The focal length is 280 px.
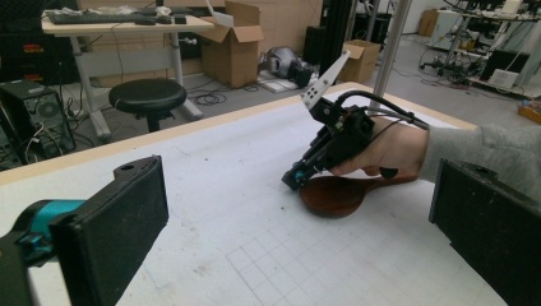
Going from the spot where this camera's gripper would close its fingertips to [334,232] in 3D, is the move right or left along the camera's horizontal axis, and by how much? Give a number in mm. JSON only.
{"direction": "right", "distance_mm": 68}

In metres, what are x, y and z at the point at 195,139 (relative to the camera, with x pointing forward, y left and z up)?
(0.495, 0.134, 0.024)

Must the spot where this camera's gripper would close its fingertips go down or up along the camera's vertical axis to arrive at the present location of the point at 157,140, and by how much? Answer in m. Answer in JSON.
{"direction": "up", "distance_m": 0.029}

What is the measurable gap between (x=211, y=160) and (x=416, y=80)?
3272 millimetres

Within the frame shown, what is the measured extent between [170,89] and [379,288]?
1199 millimetres

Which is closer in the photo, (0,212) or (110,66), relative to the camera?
(0,212)

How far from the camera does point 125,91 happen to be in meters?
1.203

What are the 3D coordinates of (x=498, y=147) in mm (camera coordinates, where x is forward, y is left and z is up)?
(294, -243, 6)

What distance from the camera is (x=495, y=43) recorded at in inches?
127.18

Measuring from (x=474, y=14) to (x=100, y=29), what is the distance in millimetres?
3821

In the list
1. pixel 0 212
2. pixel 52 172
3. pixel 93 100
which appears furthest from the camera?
pixel 93 100

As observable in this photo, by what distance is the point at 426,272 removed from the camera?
0.971 feet

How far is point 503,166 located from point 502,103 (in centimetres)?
312.9

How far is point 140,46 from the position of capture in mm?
2040

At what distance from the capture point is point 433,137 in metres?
0.319

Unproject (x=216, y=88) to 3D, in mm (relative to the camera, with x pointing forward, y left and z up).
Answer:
(2470, 487, 574)

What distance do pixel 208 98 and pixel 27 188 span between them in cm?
196.7

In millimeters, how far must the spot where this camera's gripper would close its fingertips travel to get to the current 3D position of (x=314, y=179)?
300

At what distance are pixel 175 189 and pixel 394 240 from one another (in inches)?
11.41

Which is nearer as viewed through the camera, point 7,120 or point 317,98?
point 317,98

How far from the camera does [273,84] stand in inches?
101.09

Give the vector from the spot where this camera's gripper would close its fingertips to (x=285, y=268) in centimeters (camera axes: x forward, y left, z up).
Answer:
(17.5, -0.5, -11.3)

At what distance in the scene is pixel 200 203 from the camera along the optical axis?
36.3cm

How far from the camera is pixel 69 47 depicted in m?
2.137

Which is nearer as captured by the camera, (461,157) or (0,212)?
(461,157)

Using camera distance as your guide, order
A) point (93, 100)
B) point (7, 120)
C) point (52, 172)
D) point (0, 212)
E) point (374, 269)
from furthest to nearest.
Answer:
point (93, 100) → point (7, 120) → point (52, 172) → point (0, 212) → point (374, 269)

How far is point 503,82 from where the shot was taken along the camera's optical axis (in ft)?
9.368
